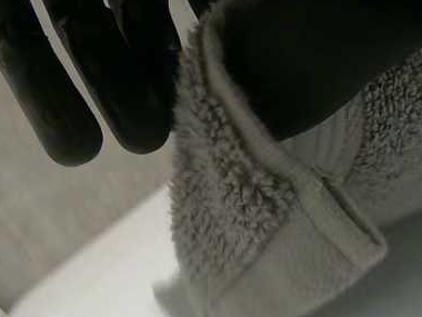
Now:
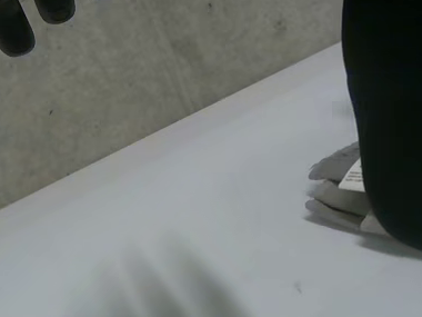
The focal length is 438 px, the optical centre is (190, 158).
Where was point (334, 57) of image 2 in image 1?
hidden
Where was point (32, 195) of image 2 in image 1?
[139, 208]
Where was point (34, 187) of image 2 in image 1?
[139, 201]
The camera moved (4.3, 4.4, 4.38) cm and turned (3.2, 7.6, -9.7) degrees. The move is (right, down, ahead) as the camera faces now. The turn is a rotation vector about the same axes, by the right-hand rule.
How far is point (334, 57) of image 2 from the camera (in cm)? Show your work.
In image 1: hidden, so can't triangulate
Estimated depth ≈ 72.5 cm
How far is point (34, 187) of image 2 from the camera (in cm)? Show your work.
In image 1: (139, 201)
Lens distortion: small
Corrected for the turn = (139, 201) rotated by (-3.2, -7.6, 9.7) degrees = (70, 213)
Parallax in x = 70 - 34 = 36 px
Pixels from centre = 70 - 190 = -120 px
Depth = (focal length * move right - pixels from centre * move ahead) / parallax = (438 * 4.3 - (-120) * 4.38) / 36 = (1883.4 - (-525.6)) / 36 = 2409 / 36 = 66.9 cm
